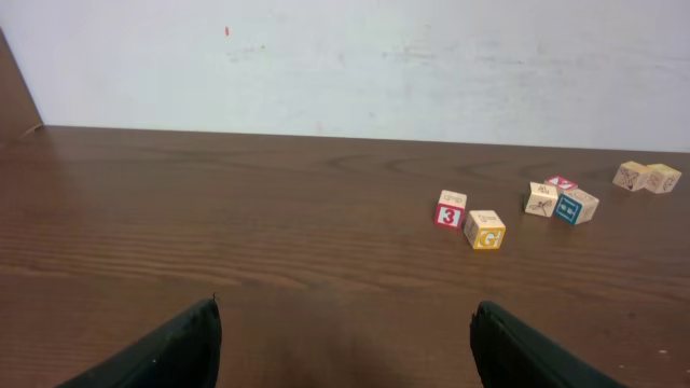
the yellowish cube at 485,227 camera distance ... 35.9 centimeters
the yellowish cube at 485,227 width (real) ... 4.2 centimeters
